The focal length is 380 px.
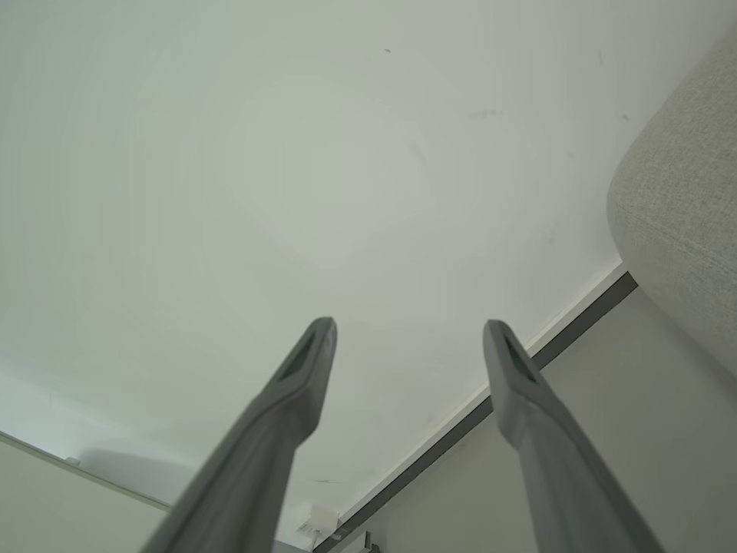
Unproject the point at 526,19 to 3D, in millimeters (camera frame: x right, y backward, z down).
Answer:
(205, -460, -338)

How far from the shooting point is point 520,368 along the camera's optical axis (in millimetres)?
84

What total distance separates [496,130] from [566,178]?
5.34 inches

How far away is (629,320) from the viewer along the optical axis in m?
0.58

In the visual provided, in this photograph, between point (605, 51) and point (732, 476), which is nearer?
point (732, 476)

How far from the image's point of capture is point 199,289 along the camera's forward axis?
27.50 inches

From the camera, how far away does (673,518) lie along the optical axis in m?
0.38

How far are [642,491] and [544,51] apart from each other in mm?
590

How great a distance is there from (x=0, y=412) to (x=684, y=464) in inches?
51.66

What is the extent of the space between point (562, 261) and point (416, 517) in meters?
0.63

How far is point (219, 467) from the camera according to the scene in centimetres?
6.5

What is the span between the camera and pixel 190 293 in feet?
2.31

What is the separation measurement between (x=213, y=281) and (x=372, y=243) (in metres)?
0.29

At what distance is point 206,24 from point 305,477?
918mm

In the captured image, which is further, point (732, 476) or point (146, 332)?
point (146, 332)

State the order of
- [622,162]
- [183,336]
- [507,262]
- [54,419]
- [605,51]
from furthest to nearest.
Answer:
1. [54,419]
2. [183,336]
3. [507,262]
4. [605,51]
5. [622,162]

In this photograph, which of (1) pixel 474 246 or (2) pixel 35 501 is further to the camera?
(2) pixel 35 501

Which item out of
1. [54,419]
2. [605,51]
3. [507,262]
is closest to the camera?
[605,51]

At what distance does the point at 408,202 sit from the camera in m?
0.59

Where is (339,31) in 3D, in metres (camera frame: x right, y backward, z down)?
(-0.038, -0.493, -0.323)

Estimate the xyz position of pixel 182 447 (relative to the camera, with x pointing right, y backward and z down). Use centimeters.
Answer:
(-42.3, -89.5, 39.1)

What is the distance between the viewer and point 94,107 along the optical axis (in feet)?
1.86

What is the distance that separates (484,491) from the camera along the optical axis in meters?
0.67
